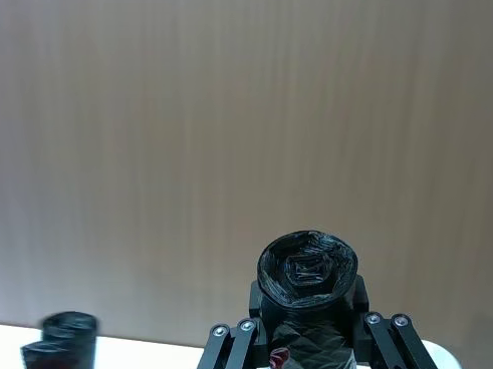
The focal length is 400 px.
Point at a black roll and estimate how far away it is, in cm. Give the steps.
Location: (307, 268)
Endpoints: (261, 302), (351, 302)
Size in the image = 351 − 261 = 90 px
Actual size ≈ 3.1 cm
Distance = focal length × actual size ÷ size in the image = 400 × 3.1 ÷ 90 = 13.8 cm
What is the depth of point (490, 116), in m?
0.417
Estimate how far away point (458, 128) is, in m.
0.424
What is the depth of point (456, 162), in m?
0.435
